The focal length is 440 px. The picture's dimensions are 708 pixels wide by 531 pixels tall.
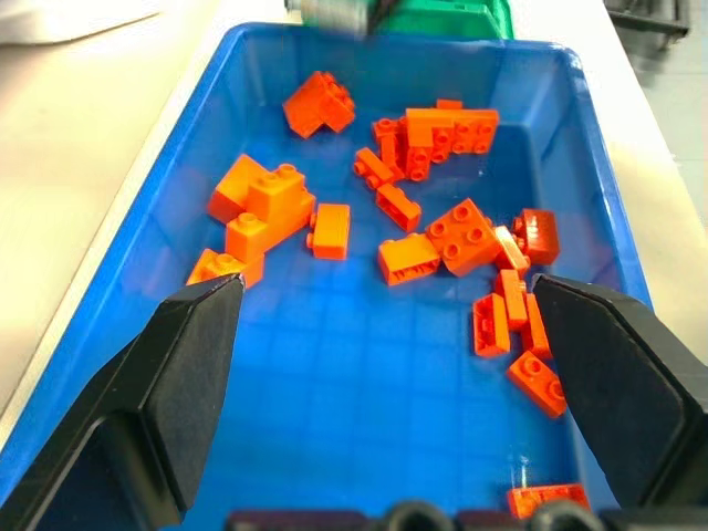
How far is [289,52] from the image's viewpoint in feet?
0.97

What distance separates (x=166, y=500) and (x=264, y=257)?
186 mm

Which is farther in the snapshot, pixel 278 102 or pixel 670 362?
pixel 278 102

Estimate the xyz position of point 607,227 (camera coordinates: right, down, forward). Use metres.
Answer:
(0.113, -0.018, 0.194)

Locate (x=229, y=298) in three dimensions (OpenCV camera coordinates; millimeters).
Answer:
(-27, 7, 96)

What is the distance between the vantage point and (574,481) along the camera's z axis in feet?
0.59

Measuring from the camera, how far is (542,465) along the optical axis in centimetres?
18.6

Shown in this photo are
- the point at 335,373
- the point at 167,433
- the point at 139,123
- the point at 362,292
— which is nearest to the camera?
the point at 167,433

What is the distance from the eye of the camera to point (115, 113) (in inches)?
12.87

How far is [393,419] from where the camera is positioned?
198 mm

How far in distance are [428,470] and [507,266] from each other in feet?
0.36

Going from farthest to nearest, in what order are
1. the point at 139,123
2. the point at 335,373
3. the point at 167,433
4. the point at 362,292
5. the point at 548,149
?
the point at 139,123
the point at 548,149
the point at 362,292
the point at 335,373
the point at 167,433

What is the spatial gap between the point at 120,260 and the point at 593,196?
21.8 cm

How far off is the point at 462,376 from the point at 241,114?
21.8 cm

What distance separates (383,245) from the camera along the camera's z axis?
236 millimetres

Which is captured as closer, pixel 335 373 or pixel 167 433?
pixel 167 433

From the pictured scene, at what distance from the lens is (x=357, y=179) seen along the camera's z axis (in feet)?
0.92

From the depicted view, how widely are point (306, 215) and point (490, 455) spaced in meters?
0.15

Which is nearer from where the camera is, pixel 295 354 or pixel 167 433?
pixel 167 433

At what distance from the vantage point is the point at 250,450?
0.628 feet

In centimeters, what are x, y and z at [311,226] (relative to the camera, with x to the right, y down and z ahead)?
(-2.4, -2.3, 25.1)

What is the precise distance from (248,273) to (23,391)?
0.396 feet

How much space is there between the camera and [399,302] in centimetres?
23.0
